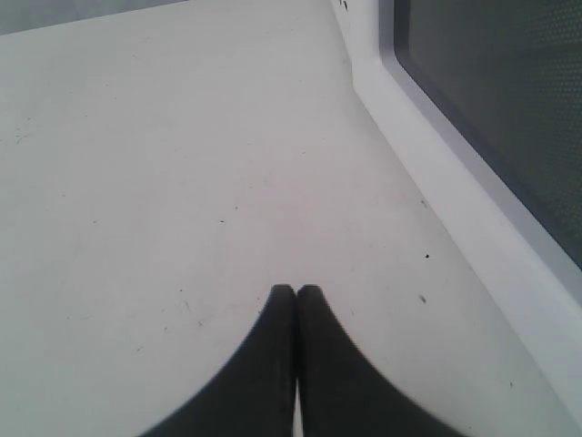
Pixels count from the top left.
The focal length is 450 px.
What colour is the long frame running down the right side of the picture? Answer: The long frame is white.
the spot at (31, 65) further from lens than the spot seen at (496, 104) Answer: yep
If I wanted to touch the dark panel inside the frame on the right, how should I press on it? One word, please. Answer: Gently
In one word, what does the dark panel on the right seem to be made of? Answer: Mesh
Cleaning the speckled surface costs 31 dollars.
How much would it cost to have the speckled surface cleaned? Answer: 31 dollars
